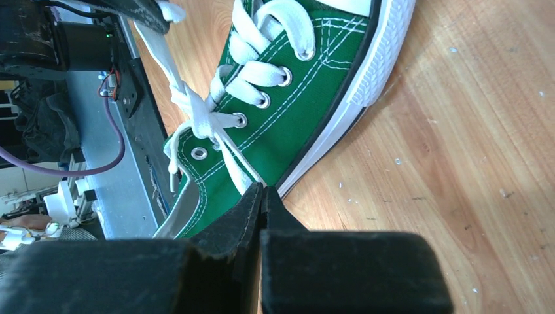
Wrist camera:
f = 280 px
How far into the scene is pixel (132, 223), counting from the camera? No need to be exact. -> 53 cm.
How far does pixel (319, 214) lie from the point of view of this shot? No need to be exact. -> 19 cm.
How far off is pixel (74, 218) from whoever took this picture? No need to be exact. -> 90 cm.
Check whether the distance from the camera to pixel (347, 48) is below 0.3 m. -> Yes.
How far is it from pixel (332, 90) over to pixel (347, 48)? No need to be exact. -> 2 cm.
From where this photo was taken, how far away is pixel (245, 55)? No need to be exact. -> 14 cm.
